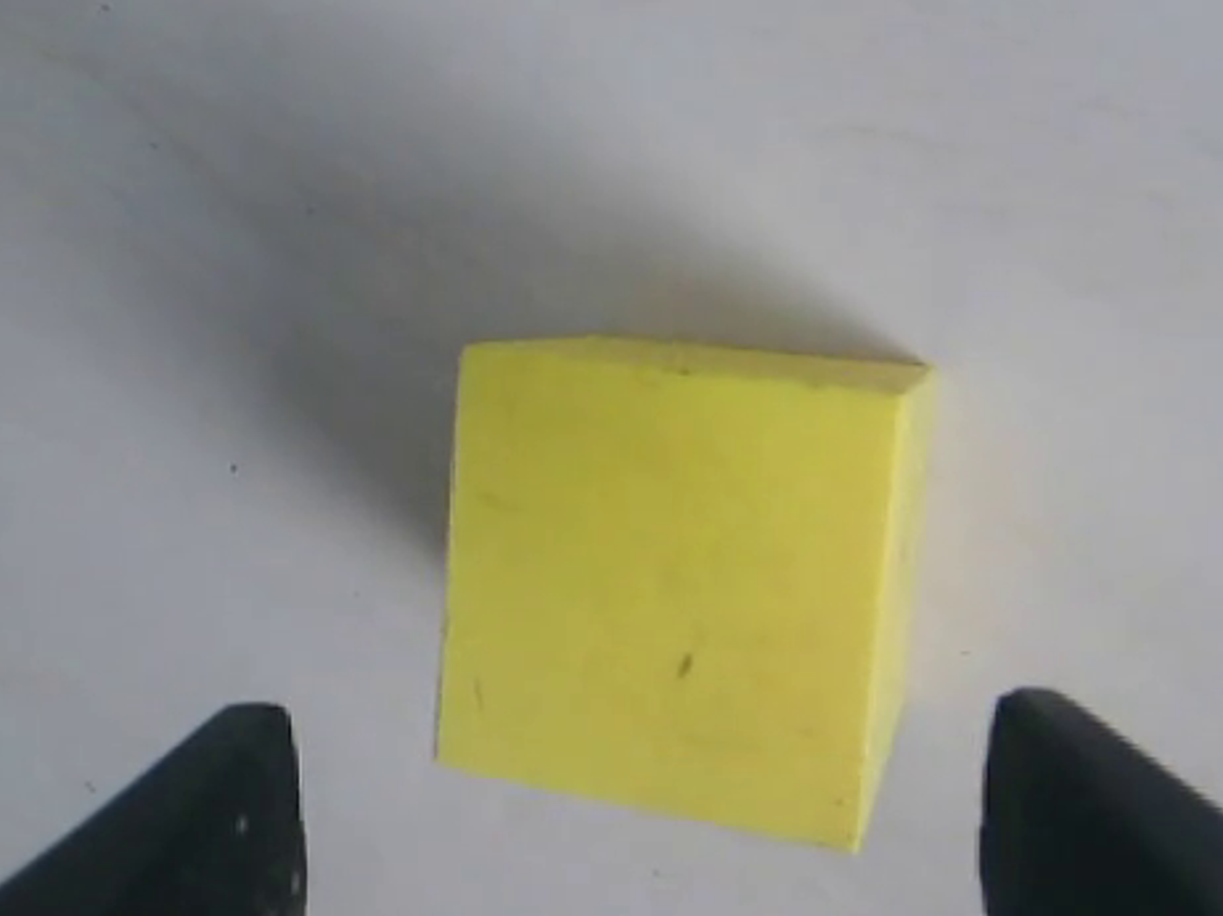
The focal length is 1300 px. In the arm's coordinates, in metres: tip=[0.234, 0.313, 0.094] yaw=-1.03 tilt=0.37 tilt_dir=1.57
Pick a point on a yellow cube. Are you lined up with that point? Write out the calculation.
Yellow cube: pixel (686, 533)
Going straight down, the gripper lands at: (754, 629)
Gap right in the image ≈ -0.009 m
Gap up in the image ≈ 0.011 m
Image right, in the arm's axes = (cos(yaw), sin(yaw)) = (cos(-1.03), sin(-1.03)) = (0.515, -0.857)
Image up, in the arm's axes = (-sin(yaw), cos(yaw)) = (0.857, 0.515)
Move = gap right × image right + gap up × image up = -0.009 × (0.515, -0.857) + 0.011 × (0.857, 0.515) = (0.005, 0.013) m
Target = tip + move = (0.234, 0.313) + (0.005, 0.013) = (0.239, 0.326) m
Distance to move = √(0.005² + 0.013²) = 0.014 m
Lined up (within 0.02 m)? 0.014 < 0.02, so yes
